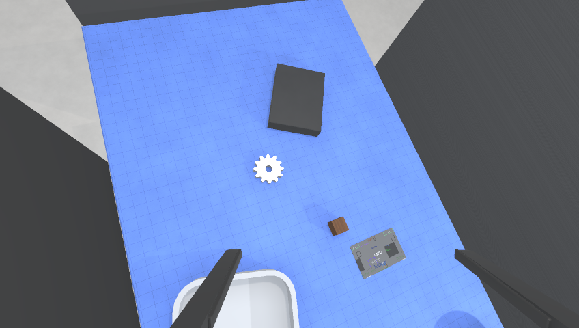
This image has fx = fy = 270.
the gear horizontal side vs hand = left
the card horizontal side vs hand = right
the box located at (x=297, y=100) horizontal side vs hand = left
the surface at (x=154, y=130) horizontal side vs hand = left
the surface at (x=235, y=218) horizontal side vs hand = left
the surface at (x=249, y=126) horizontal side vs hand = left
